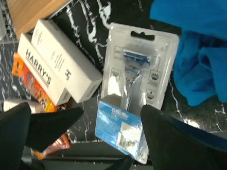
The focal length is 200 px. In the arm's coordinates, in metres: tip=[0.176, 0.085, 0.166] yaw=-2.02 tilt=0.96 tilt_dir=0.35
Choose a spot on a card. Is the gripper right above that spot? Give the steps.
Card: pixel (135, 96)
Going straight down, the gripper lands at: (171, 74)
Offset right in the image ≈ -0.052 m
Offset up in the image ≈ -0.041 m
Image right, in the arm's axes = (cos(yaw), sin(yaw)) = (cos(-2.02), sin(-2.02)) = (-0.434, -0.901)
Image up, in the arm's axes = (-sin(yaw), cos(yaw)) = (0.901, -0.434)
Move = offset right × image right + offset up × image up = -0.052 × (-0.434, -0.901) + (-0.041) × (0.901, -0.434) = (-0.014, 0.065) m
Goal = tip + move = (0.176, 0.085) + (-0.014, 0.065) = (0.162, 0.150) m
Length of the move = √((-0.014)² + 0.065²) = 0.066 m
Lined up (within 0.02 m)? 0.066 ≥ 0.02, so no
